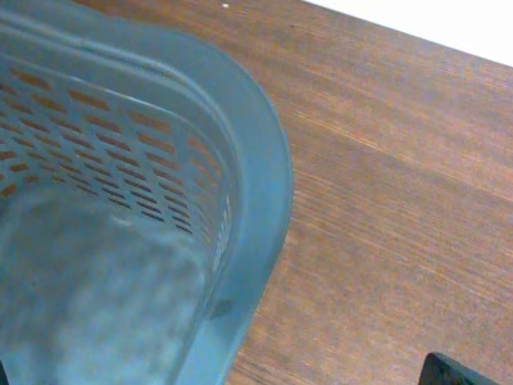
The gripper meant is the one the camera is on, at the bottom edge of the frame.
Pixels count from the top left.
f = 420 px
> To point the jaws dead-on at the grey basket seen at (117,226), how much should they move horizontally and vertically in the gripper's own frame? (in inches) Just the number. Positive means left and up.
(+3.9, -4.2)
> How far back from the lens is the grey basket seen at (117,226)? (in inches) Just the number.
16.4
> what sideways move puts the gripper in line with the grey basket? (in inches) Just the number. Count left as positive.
+3.9
